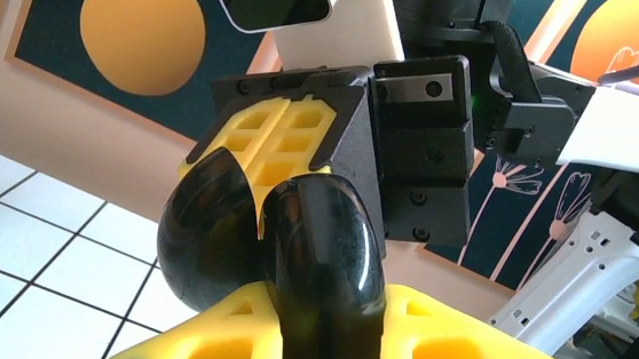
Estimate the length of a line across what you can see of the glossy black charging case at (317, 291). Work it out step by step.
Actual size ≈ 1.9 cm
Opposite edges: (276, 296), (384, 284)
Apparent size = √((384 − 276)² + (296 − 284)²) = 109 px
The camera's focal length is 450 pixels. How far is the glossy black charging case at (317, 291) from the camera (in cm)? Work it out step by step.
Depth = focal length × actual size ÷ apparent size = 450 × 1.9 ÷ 109 = 7.8 cm
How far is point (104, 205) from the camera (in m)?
0.63
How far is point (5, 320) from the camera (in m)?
0.41
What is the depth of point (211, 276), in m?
0.09
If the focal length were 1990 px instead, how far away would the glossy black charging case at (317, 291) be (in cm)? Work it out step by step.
Depth = focal length × actual size ÷ apparent size = 1990 × 1.9 ÷ 109 = 34.7 cm
